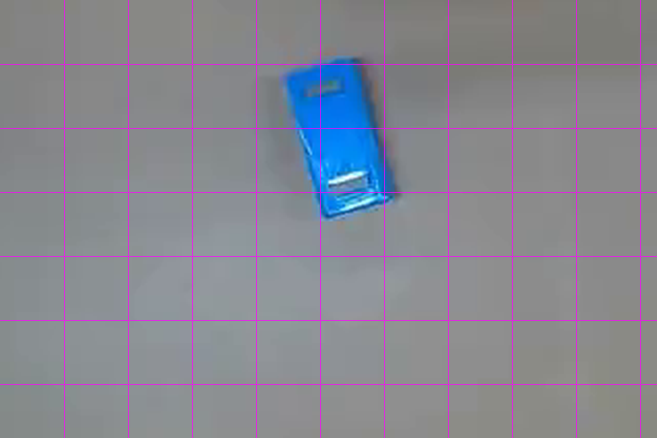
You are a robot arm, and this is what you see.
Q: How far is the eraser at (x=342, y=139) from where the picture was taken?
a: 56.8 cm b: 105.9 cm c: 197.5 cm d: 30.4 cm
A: a
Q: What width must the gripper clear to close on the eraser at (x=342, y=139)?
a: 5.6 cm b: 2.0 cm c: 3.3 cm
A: a
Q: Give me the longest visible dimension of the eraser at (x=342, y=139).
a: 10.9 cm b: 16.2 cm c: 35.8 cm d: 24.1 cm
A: a
